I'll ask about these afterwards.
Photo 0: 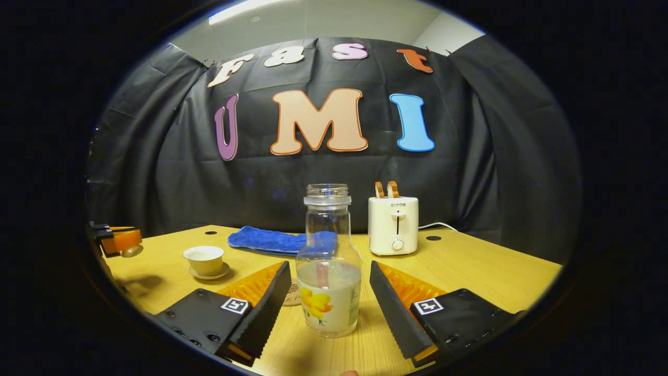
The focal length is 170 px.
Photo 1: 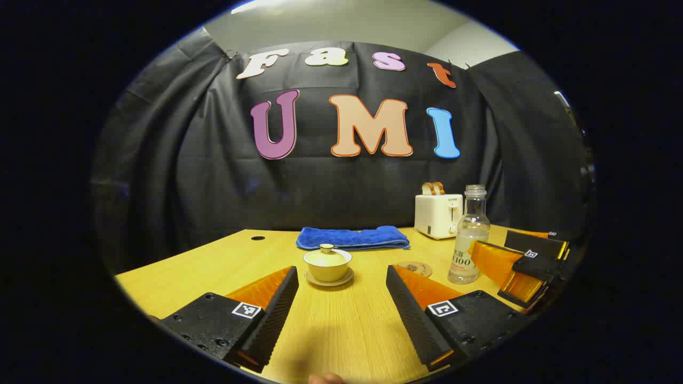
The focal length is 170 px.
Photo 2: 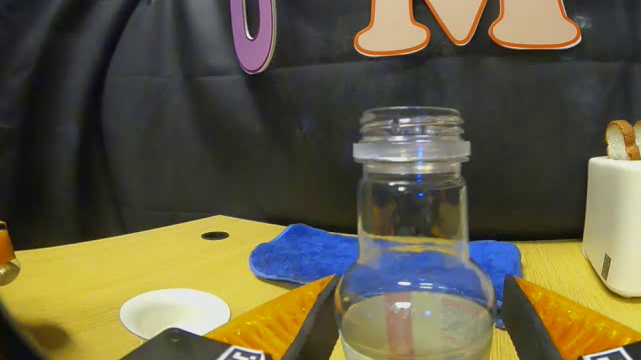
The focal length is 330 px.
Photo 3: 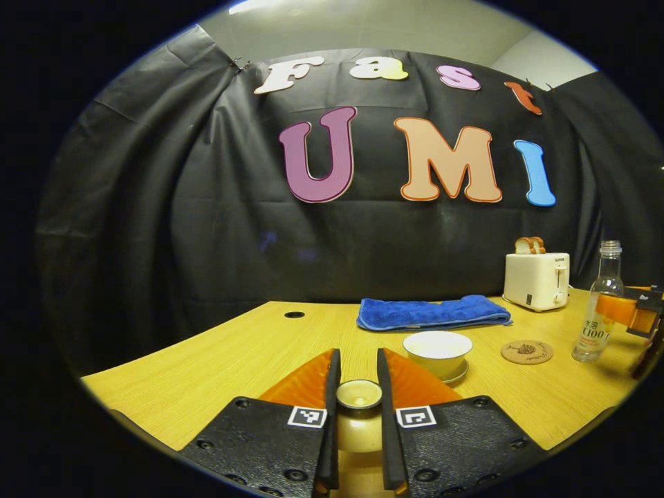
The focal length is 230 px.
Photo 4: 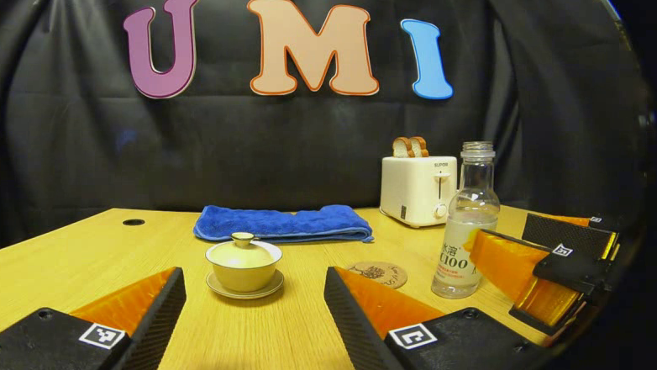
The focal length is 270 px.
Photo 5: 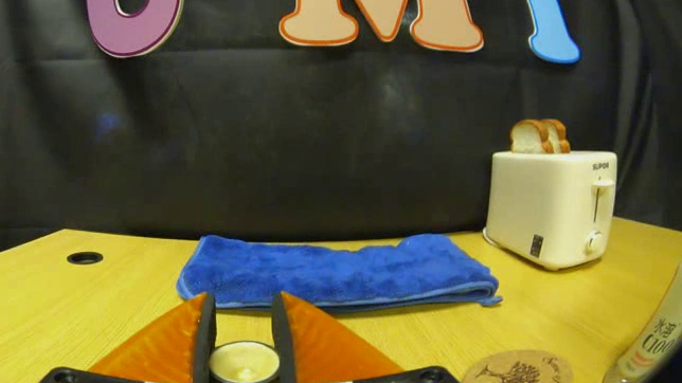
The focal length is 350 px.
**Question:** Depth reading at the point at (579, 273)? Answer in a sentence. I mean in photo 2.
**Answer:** The depth at the point at (579, 273) is 300mm.

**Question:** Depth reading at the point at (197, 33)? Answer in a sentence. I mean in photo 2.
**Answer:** The camera is separated from the point at (197, 33) by 709mm.

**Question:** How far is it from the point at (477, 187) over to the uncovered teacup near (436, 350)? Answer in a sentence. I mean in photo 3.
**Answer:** From the point at (477, 187) to the uncovered teacup near (436, 350) it is 548mm.

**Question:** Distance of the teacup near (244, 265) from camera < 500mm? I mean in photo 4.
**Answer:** yes

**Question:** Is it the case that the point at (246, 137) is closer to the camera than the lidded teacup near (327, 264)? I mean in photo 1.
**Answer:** no

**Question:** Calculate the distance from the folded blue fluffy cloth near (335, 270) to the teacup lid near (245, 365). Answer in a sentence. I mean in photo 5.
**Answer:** A straight line from the folded blue fluffy cloth near (335, 270) to the teacup lid near (245, 365) would be 243mm long.

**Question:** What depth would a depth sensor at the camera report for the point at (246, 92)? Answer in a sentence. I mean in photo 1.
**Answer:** The range from the camera to the point at (246, 92) is 602mm.

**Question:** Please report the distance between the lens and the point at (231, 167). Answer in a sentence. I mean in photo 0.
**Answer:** As far as I can tell, the point at (231, 167) is 633mm from the camera.

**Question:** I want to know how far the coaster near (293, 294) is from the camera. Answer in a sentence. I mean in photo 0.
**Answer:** Seen from the camera, the coaster near (293, 294) lies at a depth of 230mm.

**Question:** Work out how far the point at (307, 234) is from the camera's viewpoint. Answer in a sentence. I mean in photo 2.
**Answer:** The point at (307, 234) sits 521mm from the camera.

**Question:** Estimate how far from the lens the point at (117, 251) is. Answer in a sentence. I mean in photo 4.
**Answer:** The depth at the point at (117, 251) is 314mm.

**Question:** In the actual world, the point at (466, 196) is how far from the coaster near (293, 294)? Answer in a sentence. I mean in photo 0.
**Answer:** From the point at (466, 196) to the coaster near (293, 294) it is 738mm.

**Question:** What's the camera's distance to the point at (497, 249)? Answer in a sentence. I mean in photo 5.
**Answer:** The depth of the point at (497, 249) is 488mm.

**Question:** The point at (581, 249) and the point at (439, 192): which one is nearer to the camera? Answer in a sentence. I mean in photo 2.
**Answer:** Looking at the point at (581, 249) and the point at (439, 192), the camera sits closer to the point at (439, 192).

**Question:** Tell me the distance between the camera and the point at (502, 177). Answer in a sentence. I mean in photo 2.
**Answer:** Looking through the camera, the point at (502, 177) is about 435mm away.

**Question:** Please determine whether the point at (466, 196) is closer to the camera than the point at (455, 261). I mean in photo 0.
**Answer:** no

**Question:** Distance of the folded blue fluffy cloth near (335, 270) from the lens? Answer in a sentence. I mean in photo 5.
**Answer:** The folded blue fluffy cloth near (335, 270) appears at a camera distance of 340mm.

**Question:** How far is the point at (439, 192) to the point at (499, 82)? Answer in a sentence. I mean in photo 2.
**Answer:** The 3D distance between the point at (439, 192) and the point at (499, 82) comes to 413mm.

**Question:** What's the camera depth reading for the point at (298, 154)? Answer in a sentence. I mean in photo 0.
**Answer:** The estimated depth of the point at (298, 154) from the camera is 611mm.

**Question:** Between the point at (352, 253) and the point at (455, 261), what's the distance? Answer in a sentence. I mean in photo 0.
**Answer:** The distance separating the point at (352, 253) and the point at (455, 261) is roughly 350mm.

